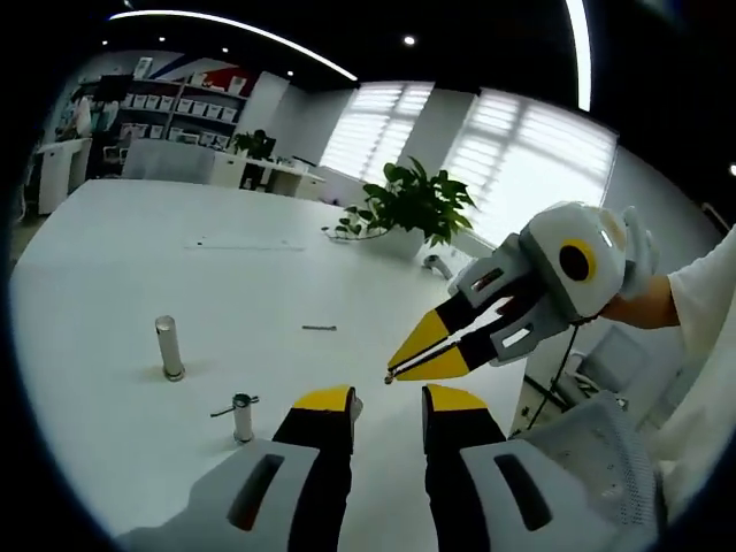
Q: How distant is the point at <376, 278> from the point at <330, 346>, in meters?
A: 0.310
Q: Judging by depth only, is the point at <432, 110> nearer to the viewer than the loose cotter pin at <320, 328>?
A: No
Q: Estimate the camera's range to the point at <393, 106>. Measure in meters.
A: 3.058
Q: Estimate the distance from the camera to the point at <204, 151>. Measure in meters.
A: 0.698
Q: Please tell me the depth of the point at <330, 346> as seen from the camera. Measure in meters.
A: 0.311
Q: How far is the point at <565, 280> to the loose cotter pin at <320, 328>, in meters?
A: 0.304
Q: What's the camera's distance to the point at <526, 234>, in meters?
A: 0.142
